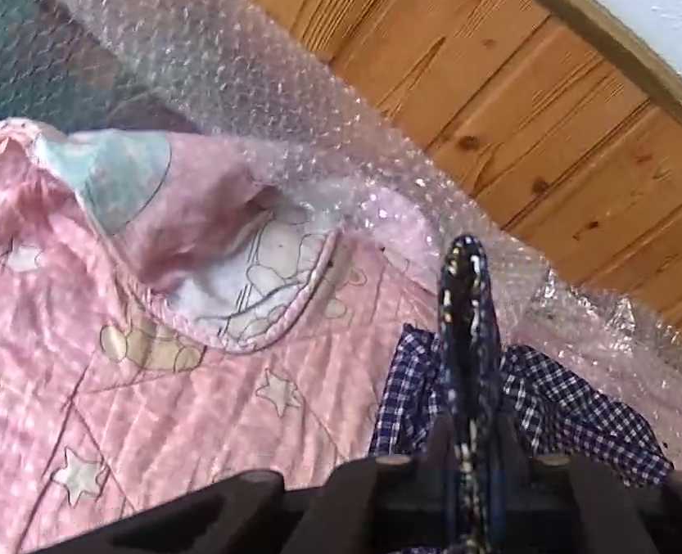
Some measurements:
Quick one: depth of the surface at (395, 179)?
40.9 centimetres
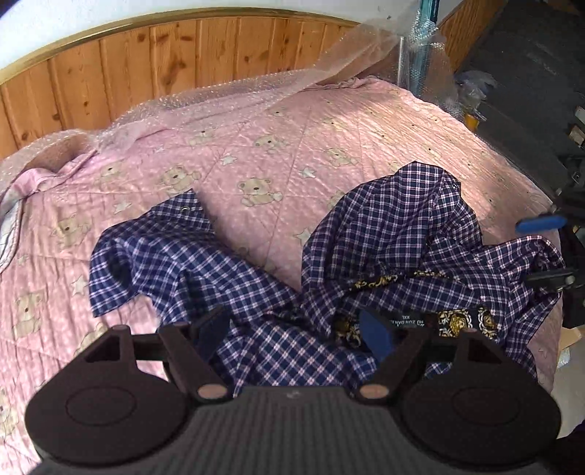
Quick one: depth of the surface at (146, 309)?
23.4 centimetres
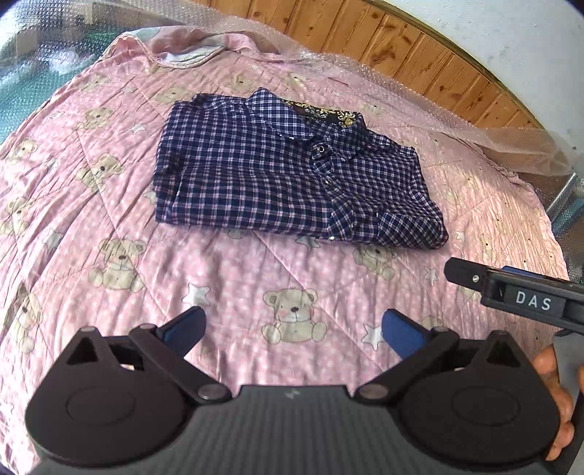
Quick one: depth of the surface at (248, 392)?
5.9 centimetres
